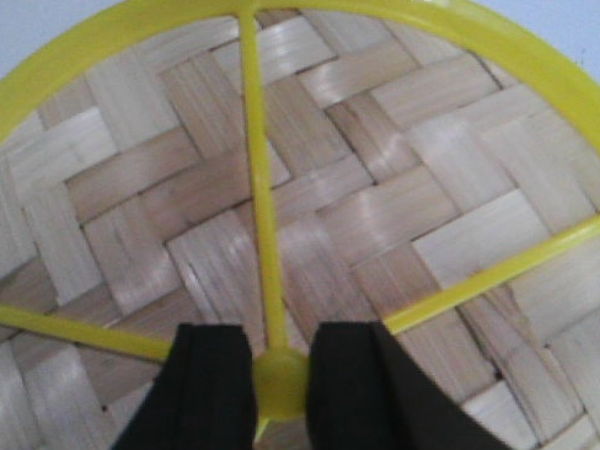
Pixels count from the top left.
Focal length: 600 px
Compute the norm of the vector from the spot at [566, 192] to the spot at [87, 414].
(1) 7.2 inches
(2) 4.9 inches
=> 2
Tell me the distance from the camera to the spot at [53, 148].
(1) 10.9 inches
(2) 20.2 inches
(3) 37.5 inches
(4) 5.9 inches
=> 4
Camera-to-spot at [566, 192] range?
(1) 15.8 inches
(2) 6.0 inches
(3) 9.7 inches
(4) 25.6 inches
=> 2
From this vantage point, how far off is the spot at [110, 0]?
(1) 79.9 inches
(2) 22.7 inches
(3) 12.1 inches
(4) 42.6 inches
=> 3
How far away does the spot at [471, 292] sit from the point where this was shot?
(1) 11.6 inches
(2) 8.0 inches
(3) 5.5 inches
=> 3
